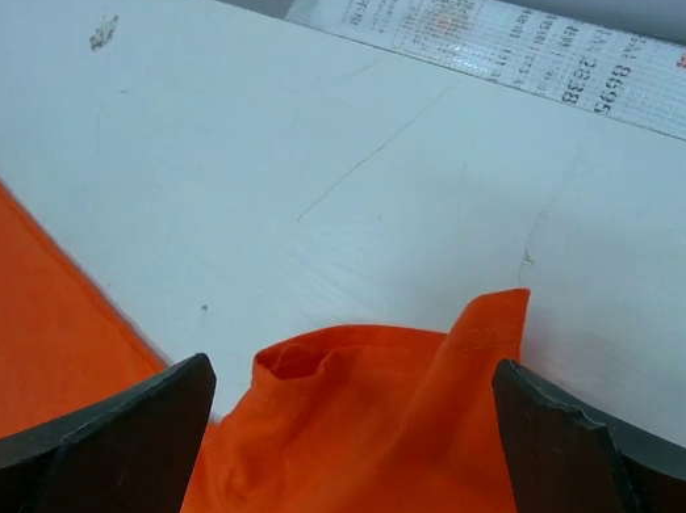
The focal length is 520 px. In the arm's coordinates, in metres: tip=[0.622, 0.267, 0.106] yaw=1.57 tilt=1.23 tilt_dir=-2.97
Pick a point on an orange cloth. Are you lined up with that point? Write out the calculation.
Orange cloth: pixel (348, 497)
Spot straight below the gripper: (411, 393)
Gap right in the image ≈ -0.034 m
Gap up in the image ≈ -0.037 m
Image right, in the arm's axes = (cos(yaw), sin(yaw)) = (cos(1.57), sin(1.57)) = (0.001, 1.000)
Image up, in the arm's axes = (-sin(yaw), cos(yaw)) = (-1.000, 0.001)
Move = gap right * image right + gap up * image up = -0.034 * (0.001, 1.000) + (-0.037) * (-1.000, 0.001) = (0.037, -0.034) m
Target = tip + move = (0.622, 0.267) + (0.037, -0.034) = (0.659, 0.233) m
Distance to move = sqrt(0.037^2 + (-0.034)^2) = 0.050 m
Lined up (within 0.02 m)? 0.050 >= 0.02, so no
